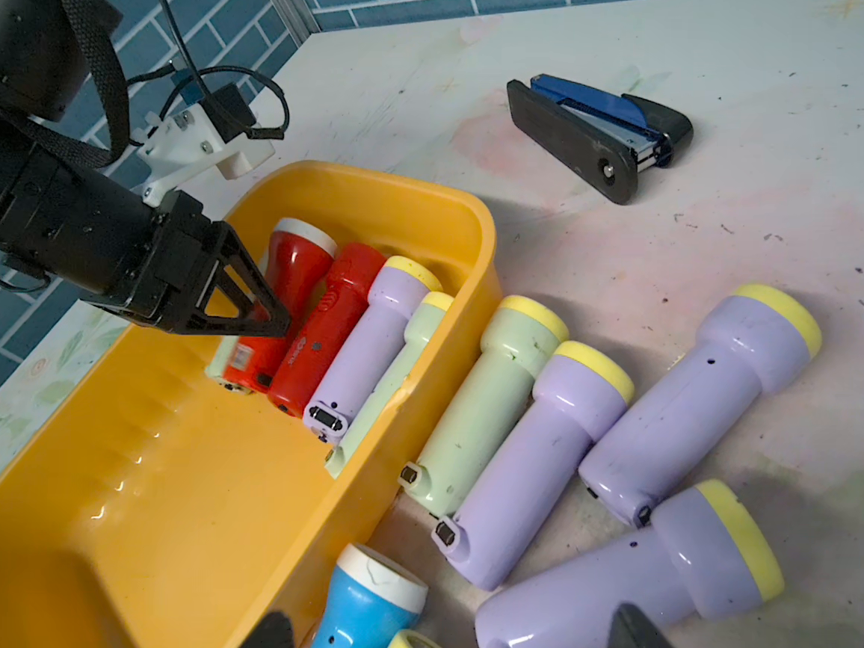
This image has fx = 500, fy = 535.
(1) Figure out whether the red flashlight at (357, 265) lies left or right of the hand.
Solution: left
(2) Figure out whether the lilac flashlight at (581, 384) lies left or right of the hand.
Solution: right
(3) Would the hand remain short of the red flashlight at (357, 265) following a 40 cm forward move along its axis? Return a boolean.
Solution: false
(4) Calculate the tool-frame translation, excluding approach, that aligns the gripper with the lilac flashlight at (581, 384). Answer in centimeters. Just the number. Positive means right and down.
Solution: (7.1, 4.3)
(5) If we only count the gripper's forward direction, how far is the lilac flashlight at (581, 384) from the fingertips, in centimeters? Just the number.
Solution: 15.4
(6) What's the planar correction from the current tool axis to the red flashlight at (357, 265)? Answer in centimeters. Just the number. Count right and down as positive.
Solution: (-5.8, 2.8)
